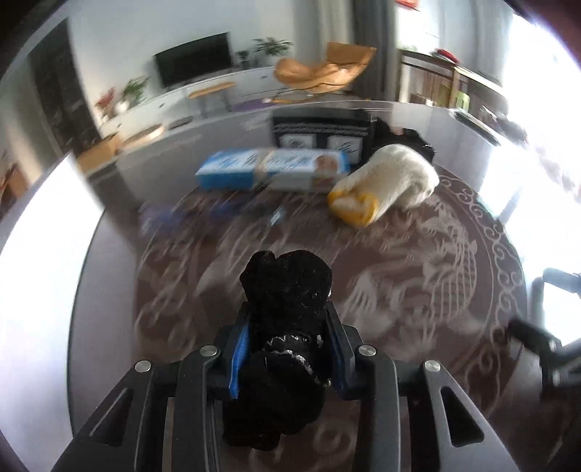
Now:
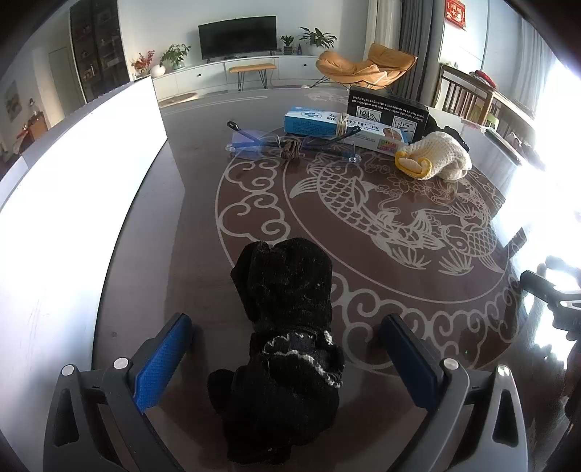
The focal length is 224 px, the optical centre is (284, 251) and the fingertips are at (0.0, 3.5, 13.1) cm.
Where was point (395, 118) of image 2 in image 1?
[331, 139]
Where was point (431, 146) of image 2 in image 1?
[377, 173]
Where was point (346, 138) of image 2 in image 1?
[270, 184]
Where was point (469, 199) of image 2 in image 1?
[438, 227]
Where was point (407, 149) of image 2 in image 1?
[344, 184]
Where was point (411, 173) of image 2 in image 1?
[351, 219]
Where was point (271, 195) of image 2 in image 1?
[181, 288]
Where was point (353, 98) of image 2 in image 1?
[276, 127]
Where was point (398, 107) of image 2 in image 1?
[333, 124]
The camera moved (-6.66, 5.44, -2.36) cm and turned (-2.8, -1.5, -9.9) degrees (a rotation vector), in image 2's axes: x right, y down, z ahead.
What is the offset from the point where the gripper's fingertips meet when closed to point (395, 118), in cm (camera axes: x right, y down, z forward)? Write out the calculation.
Same point in image 1: (331, 139)
Lens distortion: too large to triangulate
Depth ≈ 21.9 cm
Right of the camera ≈ 13.9 cm
Down from the camera ≈ -16.6 cm
From the fingertips = (right, down, depth) - fingertips = (13.9, -16.6, 21.9) - (0.0, 3.5, 13.1) = (13.9, -20.1, 8.8) cm
Would closing now pinch that exact spot? no
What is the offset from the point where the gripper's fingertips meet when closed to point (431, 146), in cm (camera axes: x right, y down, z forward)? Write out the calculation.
Same point in image 1: (377, 173)
Lens distortion: too large to triangulate
Depth ≈ 18.2 cm
Right of the camera ≈ 15.9 cm
Down from the camera ≈ -11.2 cm
From the fingertips = (right, down, depth) - fingertips = (15.9, -11.2, 18.2) - (0.0, 3.5, 13.1) = (15.9, -14.7, 5.1) cm
Would closing now pinch that exact spot? no
